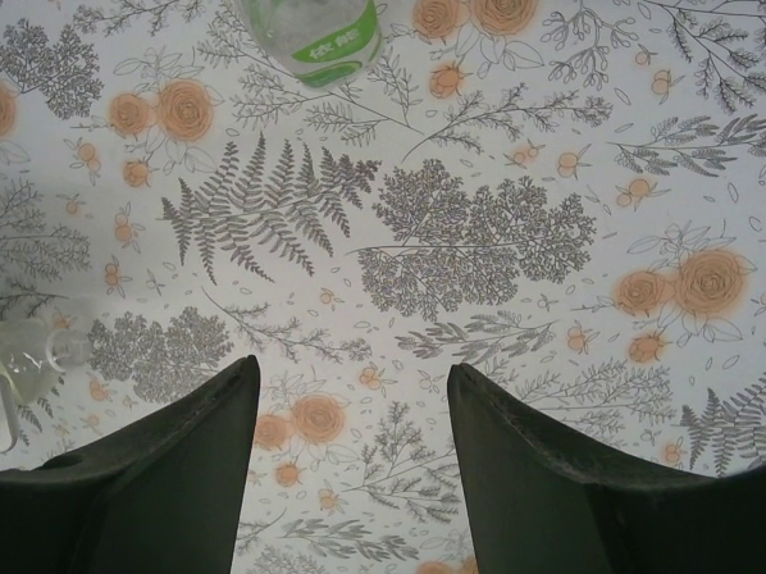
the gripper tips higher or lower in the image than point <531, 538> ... higher
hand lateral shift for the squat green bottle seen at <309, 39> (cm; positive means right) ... -2.1
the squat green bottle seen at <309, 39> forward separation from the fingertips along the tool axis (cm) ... 15.7
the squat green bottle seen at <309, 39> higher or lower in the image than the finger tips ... higher
